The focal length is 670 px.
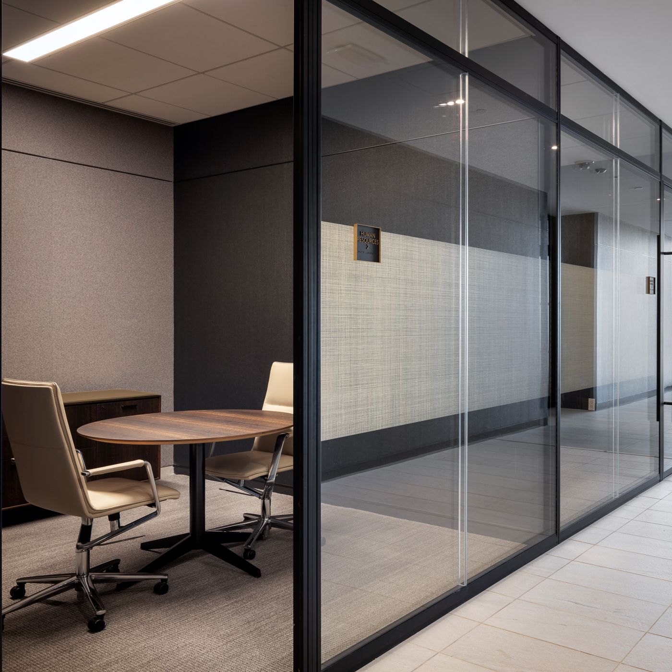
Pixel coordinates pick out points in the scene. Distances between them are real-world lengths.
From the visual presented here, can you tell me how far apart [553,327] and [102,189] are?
376 cm

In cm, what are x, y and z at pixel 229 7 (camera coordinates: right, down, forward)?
(-59, -181, 371)

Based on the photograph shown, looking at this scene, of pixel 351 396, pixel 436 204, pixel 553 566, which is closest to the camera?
pixel 351 396

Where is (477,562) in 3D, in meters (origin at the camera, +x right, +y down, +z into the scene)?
(0.69, 1.10, 3.27)

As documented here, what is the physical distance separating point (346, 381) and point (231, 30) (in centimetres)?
258

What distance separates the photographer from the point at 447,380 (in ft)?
10.1

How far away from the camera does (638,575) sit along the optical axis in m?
3.51

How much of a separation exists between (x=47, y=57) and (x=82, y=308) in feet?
6.17

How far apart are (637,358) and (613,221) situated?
1.18 meters

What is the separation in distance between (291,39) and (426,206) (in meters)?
1.86

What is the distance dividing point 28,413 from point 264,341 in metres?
2.66

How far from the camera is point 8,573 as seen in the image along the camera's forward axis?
3561 millimetres

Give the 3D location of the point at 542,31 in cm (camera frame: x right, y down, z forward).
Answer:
(117, -172, 382)

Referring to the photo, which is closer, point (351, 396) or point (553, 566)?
point (351, 396)

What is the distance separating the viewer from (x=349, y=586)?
2521 millimetres

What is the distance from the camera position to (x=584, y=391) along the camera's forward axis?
4.42 meters

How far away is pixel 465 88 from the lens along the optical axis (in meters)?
3.19

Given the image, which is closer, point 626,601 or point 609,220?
point 626,601

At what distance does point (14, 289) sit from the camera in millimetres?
4953

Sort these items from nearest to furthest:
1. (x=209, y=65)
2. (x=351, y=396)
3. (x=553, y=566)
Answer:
(x=351, y=396) < (x=553, y=566) < (x=209, y=65)

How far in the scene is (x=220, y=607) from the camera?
314cm

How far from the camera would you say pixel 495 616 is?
3.00m

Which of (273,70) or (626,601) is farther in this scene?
(273,70)
